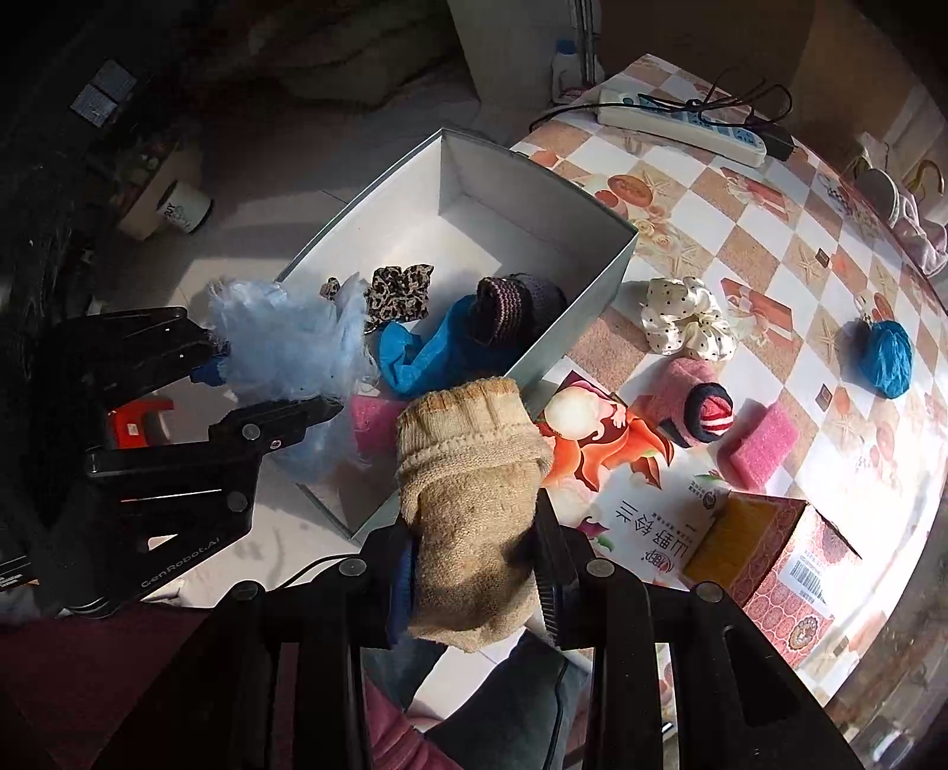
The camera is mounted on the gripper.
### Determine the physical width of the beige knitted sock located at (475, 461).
approximately 3.5 centimeters

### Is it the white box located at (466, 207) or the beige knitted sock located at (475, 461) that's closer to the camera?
the beige knitted sock

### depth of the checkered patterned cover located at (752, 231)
approximately 28.5 centimeters

